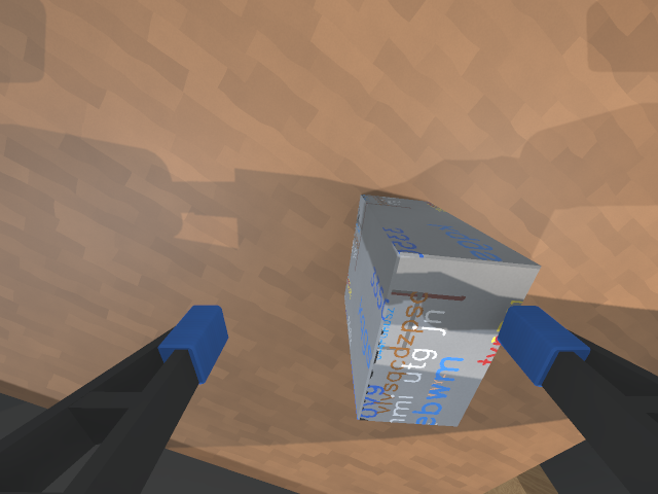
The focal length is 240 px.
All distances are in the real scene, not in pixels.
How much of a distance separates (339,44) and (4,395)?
2.036 ft

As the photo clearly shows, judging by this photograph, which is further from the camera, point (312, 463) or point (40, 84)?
point (312, 463)

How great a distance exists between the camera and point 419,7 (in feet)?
0.393

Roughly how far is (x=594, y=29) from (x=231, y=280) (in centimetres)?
26.3

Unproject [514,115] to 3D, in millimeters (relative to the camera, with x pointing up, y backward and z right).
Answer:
(77, -139, 109)

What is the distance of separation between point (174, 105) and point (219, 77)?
1.24 inches

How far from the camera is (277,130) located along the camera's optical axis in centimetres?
14.2

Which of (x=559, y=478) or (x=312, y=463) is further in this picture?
(x=559, y=478)

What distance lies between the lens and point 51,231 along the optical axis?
0.549ft

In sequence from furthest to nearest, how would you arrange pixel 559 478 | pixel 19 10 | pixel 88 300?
pixel 559 478, pixel 88 300, pixel 19 10

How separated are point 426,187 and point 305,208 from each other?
0.266 ft

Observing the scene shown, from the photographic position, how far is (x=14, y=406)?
0.344 meters

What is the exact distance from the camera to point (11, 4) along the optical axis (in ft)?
0.391

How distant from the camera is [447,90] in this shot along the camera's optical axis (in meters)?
0.134

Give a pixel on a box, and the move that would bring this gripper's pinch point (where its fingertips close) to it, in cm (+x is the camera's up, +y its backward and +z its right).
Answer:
[425, 310], offset (0.4, 0.0, 2.1)

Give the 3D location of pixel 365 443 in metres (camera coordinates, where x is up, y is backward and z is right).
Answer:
(-0.223, -0.269, 0.042)

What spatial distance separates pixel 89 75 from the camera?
13.1cm

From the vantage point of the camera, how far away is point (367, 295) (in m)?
0.108
